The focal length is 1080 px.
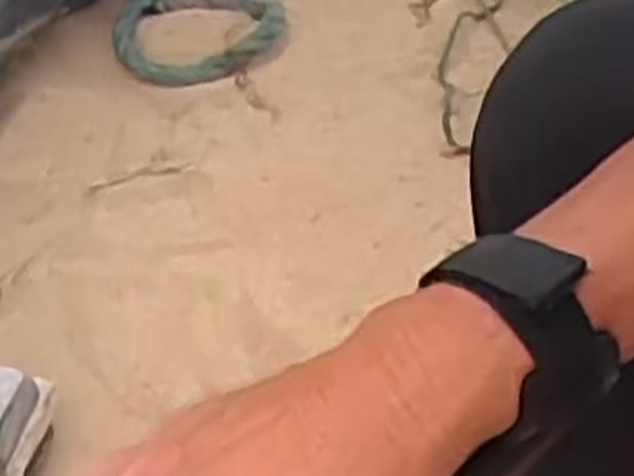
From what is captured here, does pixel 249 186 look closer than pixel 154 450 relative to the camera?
No

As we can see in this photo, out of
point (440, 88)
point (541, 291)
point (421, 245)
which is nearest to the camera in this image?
point (541, 291)

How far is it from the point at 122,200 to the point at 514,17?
0.459 metres

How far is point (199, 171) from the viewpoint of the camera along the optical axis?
1008 millimetres

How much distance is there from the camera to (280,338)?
917 millimetres

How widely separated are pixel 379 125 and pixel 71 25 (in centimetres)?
36.2

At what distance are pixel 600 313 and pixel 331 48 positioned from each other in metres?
0.830

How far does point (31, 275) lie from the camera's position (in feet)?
3.055

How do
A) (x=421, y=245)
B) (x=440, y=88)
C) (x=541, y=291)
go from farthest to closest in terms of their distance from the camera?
(x=440, y=88) > (x=421, y=245) > (x=541, y=291)

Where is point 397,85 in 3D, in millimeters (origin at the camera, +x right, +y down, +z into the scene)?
(83, -157, 1108)

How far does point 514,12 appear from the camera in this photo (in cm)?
113.8

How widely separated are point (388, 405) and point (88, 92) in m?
0.815

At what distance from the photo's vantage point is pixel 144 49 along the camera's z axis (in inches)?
43.27

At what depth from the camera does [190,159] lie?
101.3 centimetres

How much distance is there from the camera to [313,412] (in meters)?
0.324

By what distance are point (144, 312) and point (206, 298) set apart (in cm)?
5.7

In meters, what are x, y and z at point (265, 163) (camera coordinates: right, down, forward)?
(-0.049, -0.071, 1.031)

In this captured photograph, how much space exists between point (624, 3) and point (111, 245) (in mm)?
601

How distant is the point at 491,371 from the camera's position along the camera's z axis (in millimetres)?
316

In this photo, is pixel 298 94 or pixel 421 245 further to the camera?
pixel 298 94

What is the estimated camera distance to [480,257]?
0.340m

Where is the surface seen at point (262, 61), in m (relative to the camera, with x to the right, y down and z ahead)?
(-0.055, -0.180, 1.092)

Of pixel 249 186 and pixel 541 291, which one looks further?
pixel 249 186
